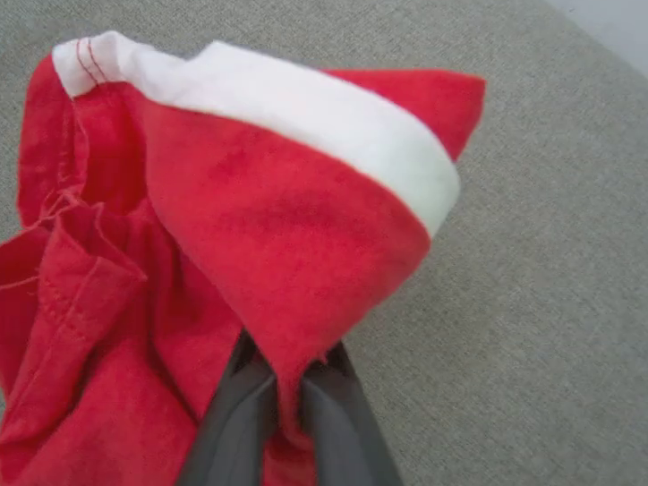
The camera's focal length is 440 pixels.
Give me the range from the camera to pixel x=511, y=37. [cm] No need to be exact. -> Approximately 30 cm.
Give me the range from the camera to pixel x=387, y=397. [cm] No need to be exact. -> Approximately 20 cm.
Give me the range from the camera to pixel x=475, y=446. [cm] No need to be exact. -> Approximately 20 cm.
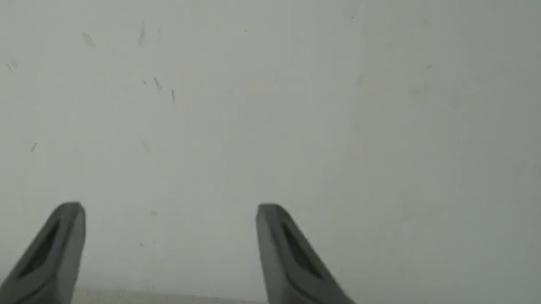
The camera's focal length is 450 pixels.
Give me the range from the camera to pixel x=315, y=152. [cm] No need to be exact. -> Approximately 54 cm.
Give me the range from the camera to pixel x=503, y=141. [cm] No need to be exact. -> Approximately 55 cm.
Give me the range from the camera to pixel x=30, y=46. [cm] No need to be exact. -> Approximately 47 cm.
